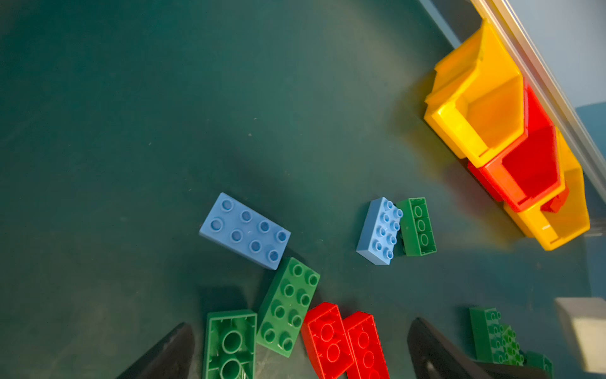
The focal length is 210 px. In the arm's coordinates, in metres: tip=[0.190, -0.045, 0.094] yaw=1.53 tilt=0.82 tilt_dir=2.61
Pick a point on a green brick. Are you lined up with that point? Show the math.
Green brick: at (287, 300)
Spot straight below the gripper: (245, 298)
Error right in the image ≈ 0.028 m
Error up in the image ≈ -0.002 m
Image right, in the arm's axes = (cos(yaw), sin(yaw)) = (cos(1.53), sin(1.53)) = (0.041, 0.999)
Image up, in the arm's axes = (-sin(yaw), cos(yaw)) = (-0.999, 0.041)
Move = error right × image right + error up × image up = 0.028 × (0.041, 0.999) + (-0.002) × (-0.999, 0.041) = (0.003, 0.028) m
New position = tip + move = (0.190, -0.045) + (0.003, 0.028) = (0.193, -0.017) m
Length of the move = √(0.003² + 0.028²) = 0.028 m
Lined up (within 0.02 m)? 0.028 ≥ 0.02, so no
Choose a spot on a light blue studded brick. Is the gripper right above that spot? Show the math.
Light blue studded brick: at (382, 224)
Spot straight below the gripper: (245, 298)
Error right in the image ≈ 0.138 m
Error up in the image ≈ 0.062 m
Image right, in the arm's axes = (cos(yaw), sin(yaw)) = (cos(1.53), sin(1.53)) = (0.041, 0.999)
Image up, in the arm's axes = (-sin(yaw), cos(yaw)) = (-0.999, 0.041)
Move = error right × image right + error up × image up = 0.138 × (0.041, 0.999) + 0.062 × (-0.999, 0.041) = (-0.056, 0.140) m
New position = tip + move = (0.190, -0.045) + (-0.056, 0.140) = (0.134, 0.095) m
Length of the move = √((-0.056)² + 0.140²) = 0.151 m
Lined up (within 0.02 m)? 0.151 ≥ 0.02, so no
